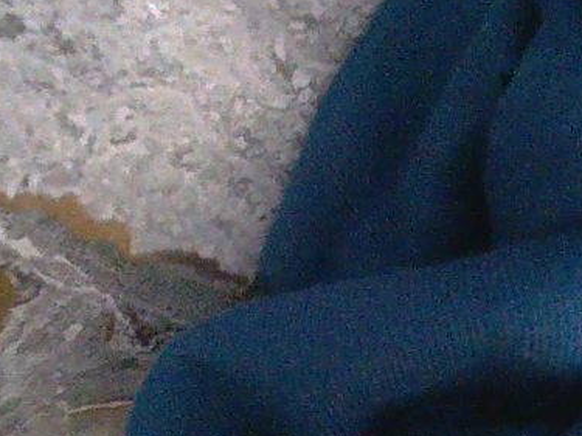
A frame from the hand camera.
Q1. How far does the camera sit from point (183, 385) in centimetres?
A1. 7.0 cm

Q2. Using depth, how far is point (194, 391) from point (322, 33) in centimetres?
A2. 4.6 cm

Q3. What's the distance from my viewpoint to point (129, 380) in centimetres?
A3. 8.0 cm

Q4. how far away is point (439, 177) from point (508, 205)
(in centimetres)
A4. 0.9 cm

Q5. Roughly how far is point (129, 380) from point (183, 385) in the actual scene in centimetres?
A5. 1.3 cm

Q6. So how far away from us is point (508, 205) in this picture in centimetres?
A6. 7.1 cm

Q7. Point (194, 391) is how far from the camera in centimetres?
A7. 6.9 cm

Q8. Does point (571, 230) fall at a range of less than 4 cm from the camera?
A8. no

